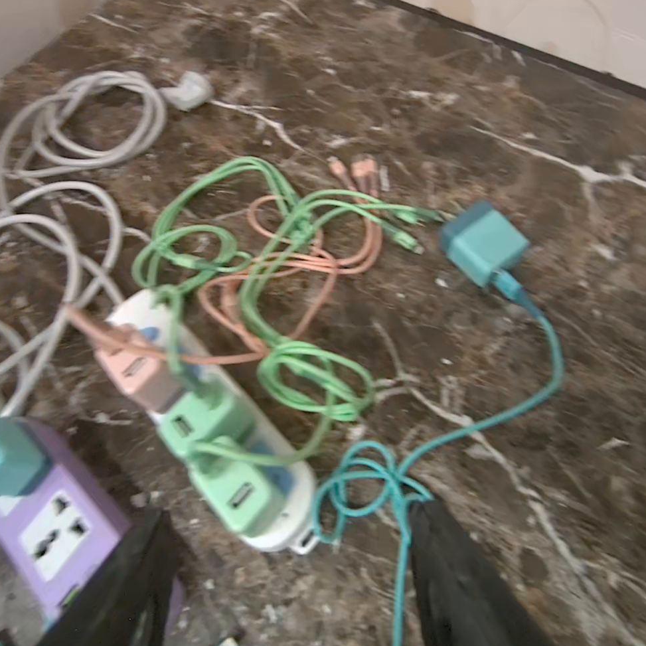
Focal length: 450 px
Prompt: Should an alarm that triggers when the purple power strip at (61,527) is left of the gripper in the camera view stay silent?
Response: no

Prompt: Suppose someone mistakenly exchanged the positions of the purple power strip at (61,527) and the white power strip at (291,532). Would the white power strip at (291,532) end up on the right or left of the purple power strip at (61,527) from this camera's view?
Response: left

